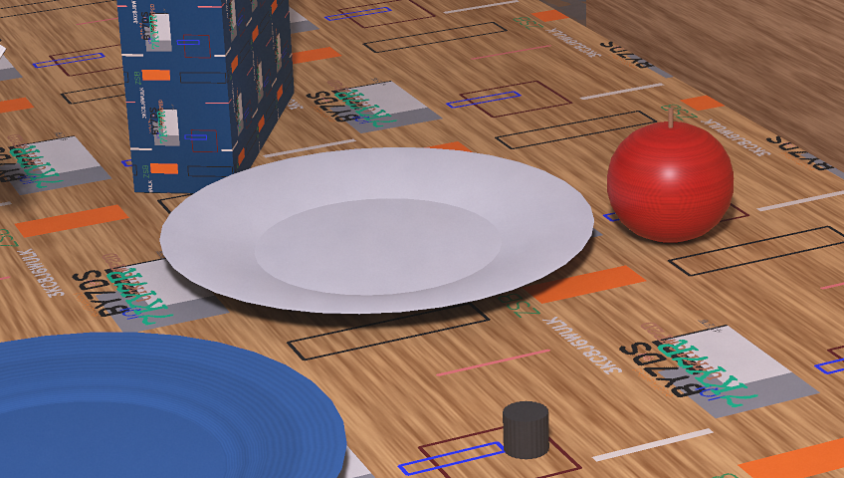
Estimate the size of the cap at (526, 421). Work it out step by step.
Actual span ≈ 2.4 cm
Edge pixels: (526, 401), (526, 458)
Apparent span = 458 − 401 = 57 px
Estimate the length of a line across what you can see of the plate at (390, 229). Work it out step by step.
Actual span ≈ 22.1 cm
Edge pixels: (159, 240), (593, 220)
Apparent span = √((593 − 159)² + (240 − 220)²) = 434 px
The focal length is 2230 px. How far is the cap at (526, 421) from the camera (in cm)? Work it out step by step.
Distance = focal length × actual span ÷ apparent span = 2230 × 2.4 ÷ 57 = 93.9 cm
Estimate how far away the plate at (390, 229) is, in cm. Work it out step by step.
Distance = focal length × actual span ÷ apparent span = 2230 × 22.1 ÷ 434 = 113.6 cm
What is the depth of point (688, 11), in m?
1.710
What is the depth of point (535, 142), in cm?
129.3
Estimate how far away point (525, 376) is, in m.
1.013
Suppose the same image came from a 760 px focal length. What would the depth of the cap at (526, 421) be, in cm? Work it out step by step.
Distance = focal length × actual span ÷ apparent span = 760 × 2.4 ÷ 57 = 32.0 cm
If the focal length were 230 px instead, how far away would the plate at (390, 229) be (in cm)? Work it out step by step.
Distance = focal length × actual span ÷ apparent span = 230 × 22.1 ÷ 434 = 11.7 cm
